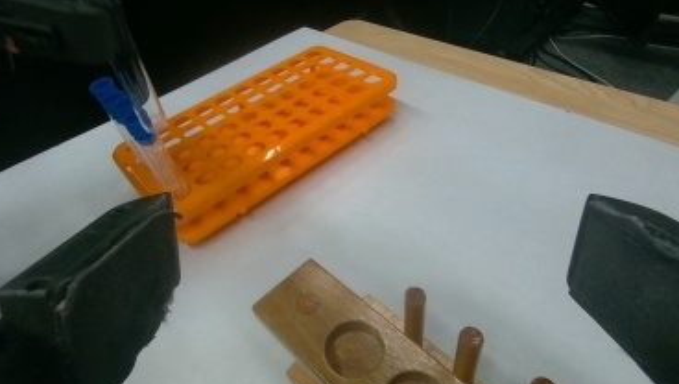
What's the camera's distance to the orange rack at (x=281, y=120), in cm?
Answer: roughly 34.3 centimeters
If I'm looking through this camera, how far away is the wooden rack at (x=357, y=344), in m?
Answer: roughly 0.161 meters
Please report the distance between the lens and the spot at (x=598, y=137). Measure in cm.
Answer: roughly 34.7 centimeters
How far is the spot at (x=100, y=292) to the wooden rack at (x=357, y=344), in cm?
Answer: roughly 11.8 centimeters
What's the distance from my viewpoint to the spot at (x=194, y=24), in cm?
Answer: roughly 107.1 centimeters
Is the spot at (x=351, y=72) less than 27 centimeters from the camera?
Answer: no
